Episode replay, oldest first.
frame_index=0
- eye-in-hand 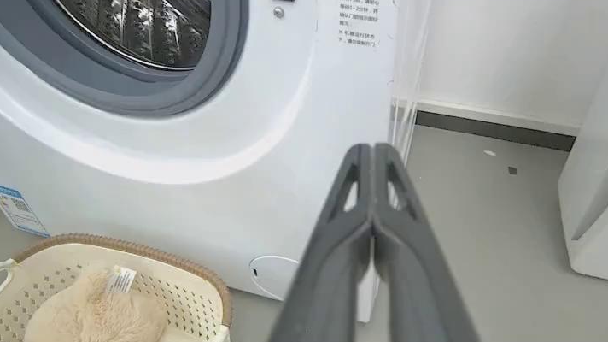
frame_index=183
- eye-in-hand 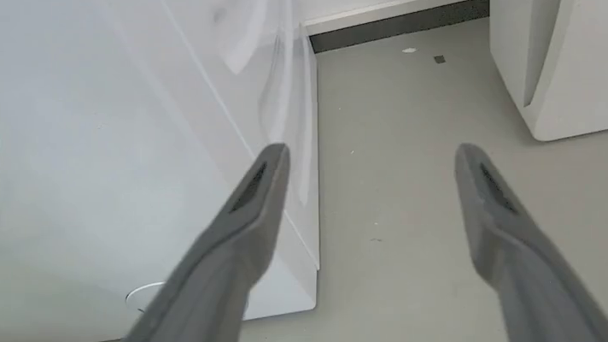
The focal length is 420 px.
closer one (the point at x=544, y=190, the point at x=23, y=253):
The point at x=23, y=253
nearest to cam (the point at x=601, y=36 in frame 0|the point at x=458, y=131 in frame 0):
The point at x=601, y=36 in frame 0
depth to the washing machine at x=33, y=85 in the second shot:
233 millimetres
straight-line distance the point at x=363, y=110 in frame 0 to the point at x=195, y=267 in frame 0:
303 millimetres
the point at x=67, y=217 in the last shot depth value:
325 millimetres
